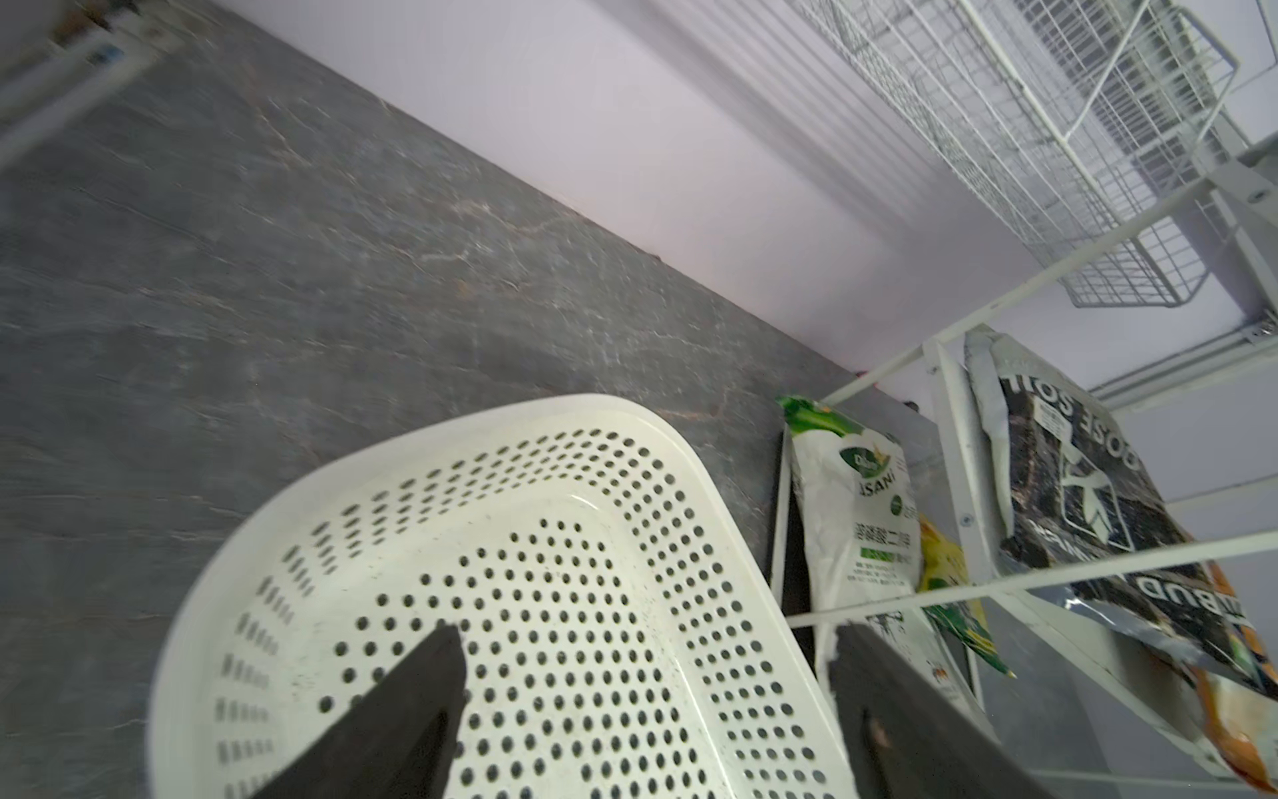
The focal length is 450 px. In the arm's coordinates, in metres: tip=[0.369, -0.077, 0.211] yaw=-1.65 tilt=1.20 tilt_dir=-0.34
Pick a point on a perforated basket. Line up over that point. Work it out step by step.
Perforated basket: at (554, 408)
Going straight down, the gripper lands at: (436, 711)
Offset right in the image ≈ 0.007 m
Offset up in the image ≈ 0.121 m
Image right, in the arm's axes = (cos(yaw), sin(yaw)) = (cos(-1.65), sin(-1.65)) = (-0.079, -0.997)
Image up, in the arm's axes = (-sin(yaw), cos(yaw)) = (0.997, -0.079)
Move = offset right * image right + offset up * image up = 0.007 * (-0.079, -0.997) + 0.121 * (0.997, -0.079) = (0.120, -0.017) m
New position = tip + move = (0.369, -0.077) + (0.120, -0.017) = (0.489, -0.094) m
Length of the move = sqrt(0.120^2 + (-0.017)^2) = 0.121 m
Lined up already (within 0.02 m)? 0.121 >= 0.02, so no
